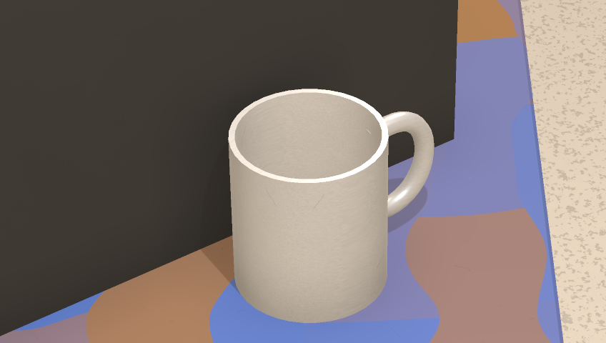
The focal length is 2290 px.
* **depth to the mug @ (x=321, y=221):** 108 cm.
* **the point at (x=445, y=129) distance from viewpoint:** 122 cm.
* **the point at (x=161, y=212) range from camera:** 113 cm.
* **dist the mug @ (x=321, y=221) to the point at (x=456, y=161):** 16 cm.
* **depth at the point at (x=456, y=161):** 122 cm.
